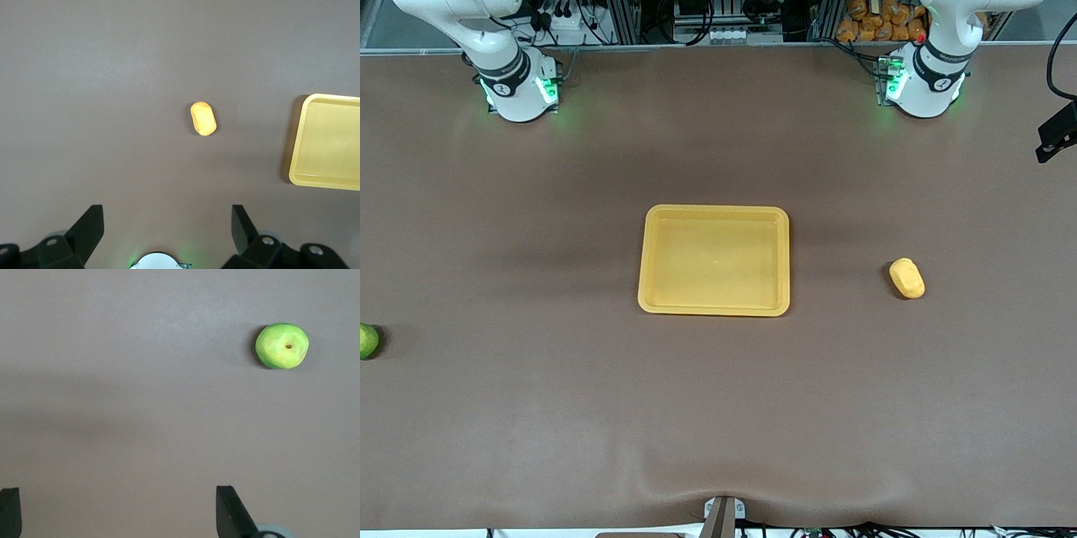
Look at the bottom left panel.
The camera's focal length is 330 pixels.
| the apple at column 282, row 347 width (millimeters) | 86 |
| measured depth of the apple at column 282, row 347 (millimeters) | 546 |
